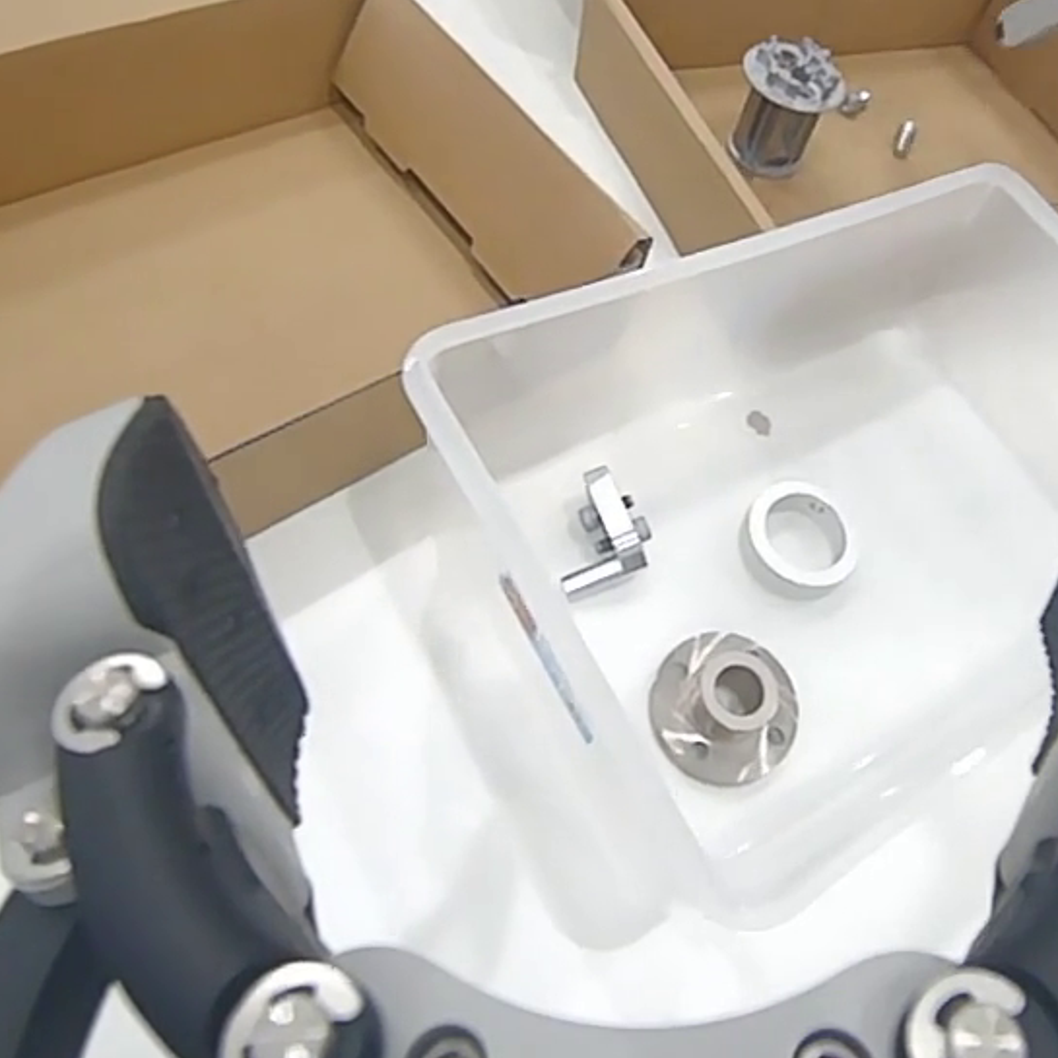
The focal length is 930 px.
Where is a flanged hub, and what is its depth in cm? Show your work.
Pixel: (730, 705)
Endpoints: (654, 676), (791, 744)
Apparent size = sqrt((791 - 654)^2 + (744 - 676)^2) = 153 px
Physical size: about 5.8 cm
Distance = focal length * physical size / apparent size = 930 * 5.8 / 153 = 35.3 cm
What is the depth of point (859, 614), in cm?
39.4
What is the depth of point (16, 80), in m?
0.39
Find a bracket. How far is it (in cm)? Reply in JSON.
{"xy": [608, 540], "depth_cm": 36.9}
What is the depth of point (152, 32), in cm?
41.7
